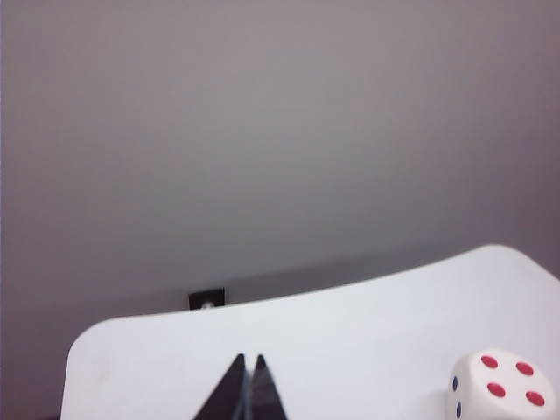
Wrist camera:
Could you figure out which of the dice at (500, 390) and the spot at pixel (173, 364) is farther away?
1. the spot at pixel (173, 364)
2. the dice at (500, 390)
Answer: 1.
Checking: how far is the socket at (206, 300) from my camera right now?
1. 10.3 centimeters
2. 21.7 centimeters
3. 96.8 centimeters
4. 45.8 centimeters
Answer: 3.
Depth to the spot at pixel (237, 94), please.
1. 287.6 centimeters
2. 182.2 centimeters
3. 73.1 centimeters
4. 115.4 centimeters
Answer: 3.
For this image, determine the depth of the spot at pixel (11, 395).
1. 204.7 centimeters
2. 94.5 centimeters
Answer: 2.
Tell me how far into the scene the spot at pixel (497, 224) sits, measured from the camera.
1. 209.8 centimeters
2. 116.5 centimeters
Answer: 2.
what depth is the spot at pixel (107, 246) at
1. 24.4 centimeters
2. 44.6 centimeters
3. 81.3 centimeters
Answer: 3.
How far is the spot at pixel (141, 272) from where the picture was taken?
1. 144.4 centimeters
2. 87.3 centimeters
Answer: 2.
